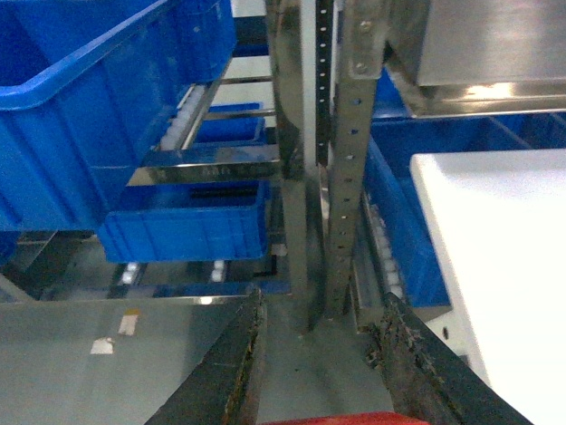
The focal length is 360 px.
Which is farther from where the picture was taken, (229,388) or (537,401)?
(537,401)

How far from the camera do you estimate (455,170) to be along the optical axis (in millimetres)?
418

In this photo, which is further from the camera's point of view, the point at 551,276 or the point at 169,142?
the point at 169,142

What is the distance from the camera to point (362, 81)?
47.8 cm

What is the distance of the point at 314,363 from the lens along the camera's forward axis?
977 millimetres

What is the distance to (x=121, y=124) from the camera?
18.67 inches

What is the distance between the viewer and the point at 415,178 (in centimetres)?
42.8

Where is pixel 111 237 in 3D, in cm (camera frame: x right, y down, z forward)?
(-41.7, 6.3, 89.2)

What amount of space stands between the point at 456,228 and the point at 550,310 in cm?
10.5

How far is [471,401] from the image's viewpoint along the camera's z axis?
0.063m

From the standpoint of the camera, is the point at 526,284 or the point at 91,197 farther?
the point at 91,197

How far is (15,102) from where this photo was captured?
0.316 meters

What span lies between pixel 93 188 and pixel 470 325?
407mm

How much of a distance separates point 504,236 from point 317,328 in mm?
771

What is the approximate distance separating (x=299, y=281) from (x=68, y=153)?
53.8 cm

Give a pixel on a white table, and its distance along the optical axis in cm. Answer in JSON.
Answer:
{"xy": [499, 257], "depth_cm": 34.1}

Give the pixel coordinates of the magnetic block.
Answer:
(333, 422)

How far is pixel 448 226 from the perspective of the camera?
367 millimetres

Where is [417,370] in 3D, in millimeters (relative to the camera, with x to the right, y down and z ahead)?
(28, 33, 74)
